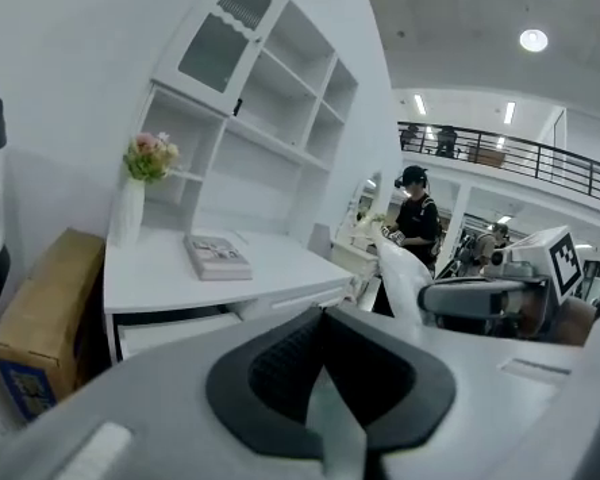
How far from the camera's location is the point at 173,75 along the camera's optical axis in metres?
0.50

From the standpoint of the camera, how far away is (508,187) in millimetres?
2855

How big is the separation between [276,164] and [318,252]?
88.1 cm

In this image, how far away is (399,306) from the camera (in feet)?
0.58

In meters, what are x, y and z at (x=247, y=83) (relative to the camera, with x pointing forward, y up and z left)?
(0.894, 0.826, 0.303)

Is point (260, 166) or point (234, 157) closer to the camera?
point (234, 157)

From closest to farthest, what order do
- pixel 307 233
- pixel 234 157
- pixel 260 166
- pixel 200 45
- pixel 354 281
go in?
pixel 200 45, pixel 234 157, pixel 260 166, pixel 307 233, pixel 354 281

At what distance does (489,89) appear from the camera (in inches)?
102.70

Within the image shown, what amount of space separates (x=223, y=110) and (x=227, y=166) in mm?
415

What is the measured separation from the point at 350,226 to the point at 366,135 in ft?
3.15

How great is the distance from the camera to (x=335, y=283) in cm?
100.4

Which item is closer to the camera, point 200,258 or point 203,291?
point 203,291

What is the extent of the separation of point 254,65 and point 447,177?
180.45 inches

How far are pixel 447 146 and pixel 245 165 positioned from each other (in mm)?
5087

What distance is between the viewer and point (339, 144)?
47.67 inches

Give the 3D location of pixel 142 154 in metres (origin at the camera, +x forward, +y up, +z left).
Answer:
(0.479, 0.223, 0.454)

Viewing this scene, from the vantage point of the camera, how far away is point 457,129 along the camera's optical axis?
3689 millimetres

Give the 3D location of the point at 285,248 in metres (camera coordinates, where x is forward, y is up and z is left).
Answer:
(1.211, -0.048, 0.084)

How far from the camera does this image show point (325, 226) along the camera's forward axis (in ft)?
5.93

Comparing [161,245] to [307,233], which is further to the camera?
[307,233]

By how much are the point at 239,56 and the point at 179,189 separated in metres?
0.67

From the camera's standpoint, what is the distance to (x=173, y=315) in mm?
594

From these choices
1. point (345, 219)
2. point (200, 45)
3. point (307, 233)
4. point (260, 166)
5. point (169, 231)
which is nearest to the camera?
point (200, 45)
